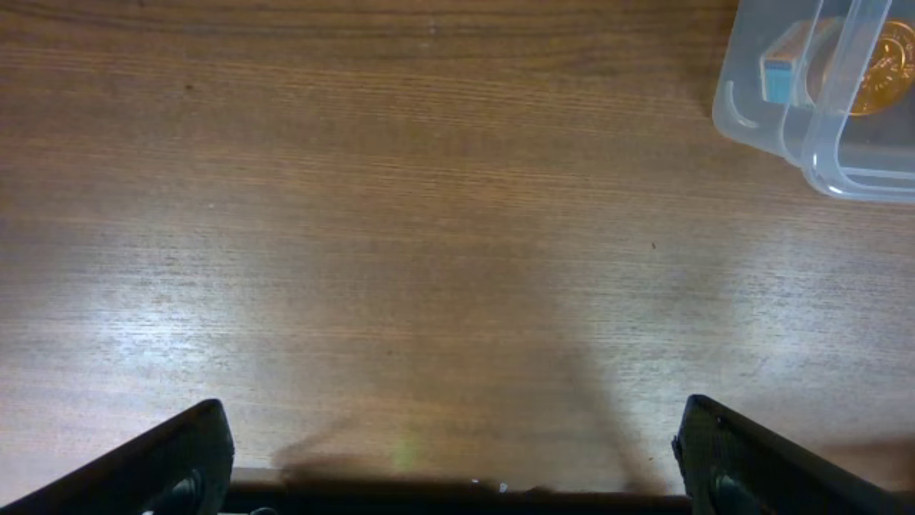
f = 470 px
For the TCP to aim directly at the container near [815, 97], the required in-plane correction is 5.1 inches to the right and 2.0 inches up.
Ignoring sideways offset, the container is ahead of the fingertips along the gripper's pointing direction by 4.1 inches.
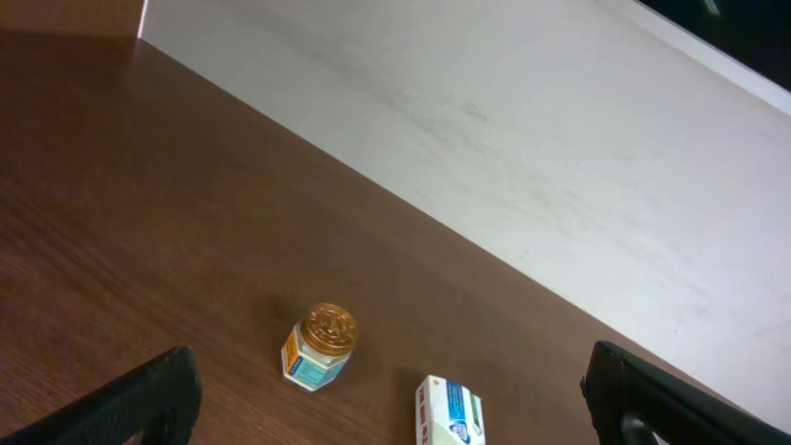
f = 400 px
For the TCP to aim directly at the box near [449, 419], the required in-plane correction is 1.5 inches to the right and 7.3 inches down.
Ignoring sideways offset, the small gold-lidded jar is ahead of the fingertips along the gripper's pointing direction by 5.5 inches.
